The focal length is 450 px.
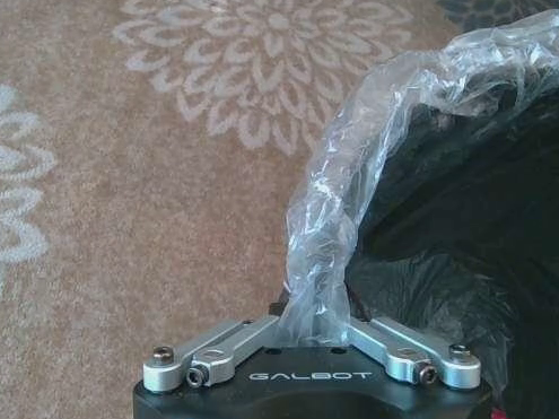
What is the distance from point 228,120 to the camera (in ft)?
1.871

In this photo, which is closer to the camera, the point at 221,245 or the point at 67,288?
the point at 67,288

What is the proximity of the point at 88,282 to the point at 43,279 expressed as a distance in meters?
0.044

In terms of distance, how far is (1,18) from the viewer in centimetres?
54.8

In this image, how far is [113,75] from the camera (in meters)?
0.555

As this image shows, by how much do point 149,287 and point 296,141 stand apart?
25.9 cm

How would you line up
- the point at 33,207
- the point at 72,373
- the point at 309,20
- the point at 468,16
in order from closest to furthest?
the point at 72,373 → the point at 33,207 → the point at 309,20 → the point at 468,16

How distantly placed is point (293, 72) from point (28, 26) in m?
0.346

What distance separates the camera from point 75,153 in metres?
0.505

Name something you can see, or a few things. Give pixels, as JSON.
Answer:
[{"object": "liner", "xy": [363, 166]}]

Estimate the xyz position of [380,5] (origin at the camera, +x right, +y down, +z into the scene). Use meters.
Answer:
(0.163, -0.333, 0.722)

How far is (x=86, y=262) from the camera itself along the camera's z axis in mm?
462

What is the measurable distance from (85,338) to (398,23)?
63.8 cm

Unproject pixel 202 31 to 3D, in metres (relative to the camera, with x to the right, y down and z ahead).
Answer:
(-0.107, -0.249, 0.615)

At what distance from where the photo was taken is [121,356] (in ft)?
1.432

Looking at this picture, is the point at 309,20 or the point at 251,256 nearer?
the point at 251,256

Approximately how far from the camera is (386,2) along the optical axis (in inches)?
28.60

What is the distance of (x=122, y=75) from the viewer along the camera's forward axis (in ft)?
1.832
